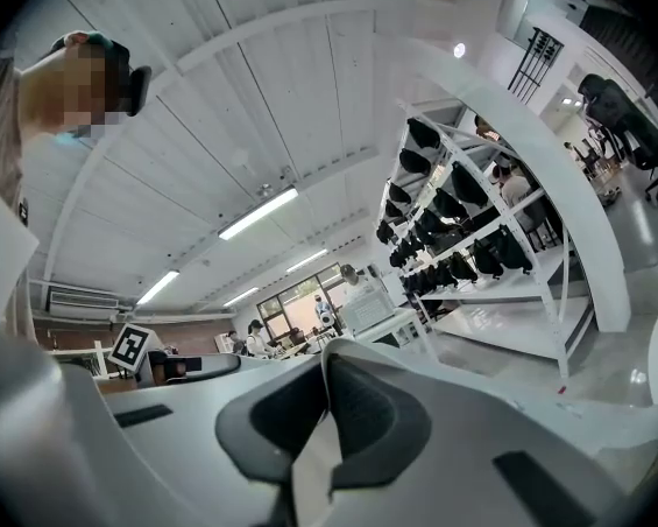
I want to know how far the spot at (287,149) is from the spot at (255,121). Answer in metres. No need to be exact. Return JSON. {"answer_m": 0.5}
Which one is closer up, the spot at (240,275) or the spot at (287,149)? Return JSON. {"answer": "spot at (287,149)"}
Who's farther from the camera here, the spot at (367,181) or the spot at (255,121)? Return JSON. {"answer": "spot at (367,181)"}
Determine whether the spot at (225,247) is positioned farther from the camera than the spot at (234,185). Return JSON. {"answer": true}
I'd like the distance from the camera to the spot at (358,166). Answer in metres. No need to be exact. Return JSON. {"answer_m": 2.6}
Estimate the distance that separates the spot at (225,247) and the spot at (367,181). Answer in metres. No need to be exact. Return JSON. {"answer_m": 3.0}
